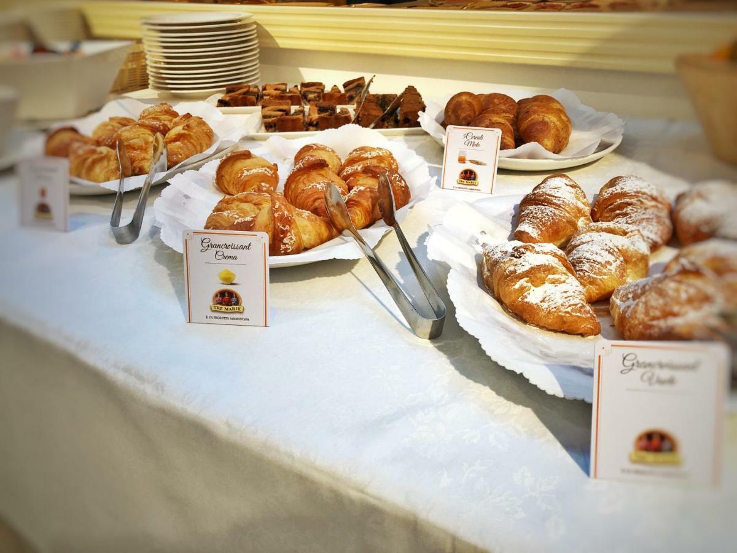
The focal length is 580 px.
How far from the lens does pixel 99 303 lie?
0.77 m

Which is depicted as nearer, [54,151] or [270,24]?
[54,151]

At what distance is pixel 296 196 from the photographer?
3.11ft

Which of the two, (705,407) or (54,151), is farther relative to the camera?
(54,151)

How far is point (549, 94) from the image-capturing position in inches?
52.7

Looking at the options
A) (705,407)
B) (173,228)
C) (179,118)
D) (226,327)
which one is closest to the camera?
(705,407)

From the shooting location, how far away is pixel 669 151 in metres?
0.36

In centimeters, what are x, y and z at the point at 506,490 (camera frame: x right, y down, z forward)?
(12, 18, 50)

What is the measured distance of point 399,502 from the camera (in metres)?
0.50

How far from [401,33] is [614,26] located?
1337 mm

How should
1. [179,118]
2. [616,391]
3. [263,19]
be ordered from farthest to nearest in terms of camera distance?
[263,19]
[179,118]
[616,391]

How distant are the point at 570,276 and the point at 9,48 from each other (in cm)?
59

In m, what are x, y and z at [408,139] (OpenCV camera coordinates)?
(0.10, -0.33, 1.40)

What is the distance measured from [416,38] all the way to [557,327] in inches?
47.0

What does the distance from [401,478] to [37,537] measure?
589mm

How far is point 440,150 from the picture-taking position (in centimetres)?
135

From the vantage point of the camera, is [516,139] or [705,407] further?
[516,139]

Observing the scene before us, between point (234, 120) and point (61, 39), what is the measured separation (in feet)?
2.91

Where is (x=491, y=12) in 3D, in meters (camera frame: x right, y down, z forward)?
(0.30, -0.65, 1.44)

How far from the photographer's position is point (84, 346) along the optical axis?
0.70 m

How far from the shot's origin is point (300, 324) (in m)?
0.74

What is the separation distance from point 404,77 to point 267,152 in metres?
0.61

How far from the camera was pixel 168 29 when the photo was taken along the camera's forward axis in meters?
1.17
